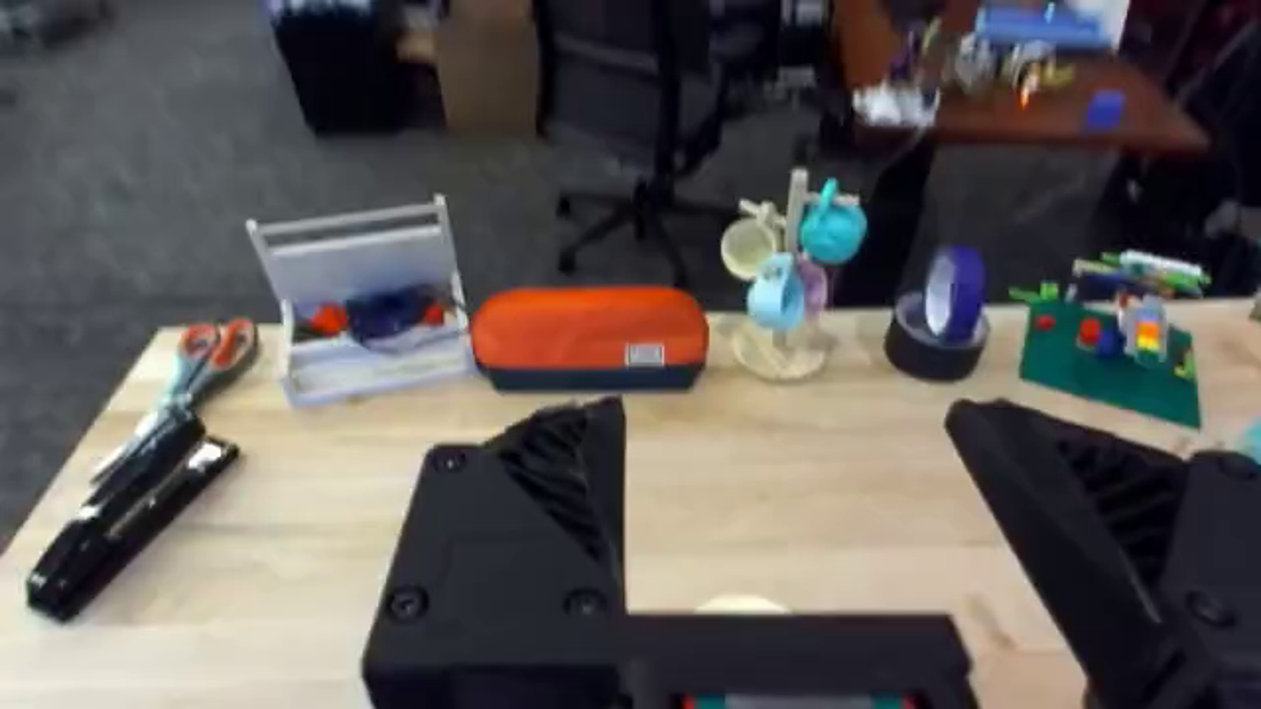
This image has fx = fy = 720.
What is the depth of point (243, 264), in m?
2.471
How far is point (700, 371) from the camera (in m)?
0.730
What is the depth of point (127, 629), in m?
0.538
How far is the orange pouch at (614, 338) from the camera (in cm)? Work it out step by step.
True span ≈ 23.1 cm
Endpoints: (471, 338), (706, 338)
Span in the image = 706 - 471 = 235 px
Depth = focal length * true span / span in the image = 720 * 23.1 / 235 = 70.8 cm
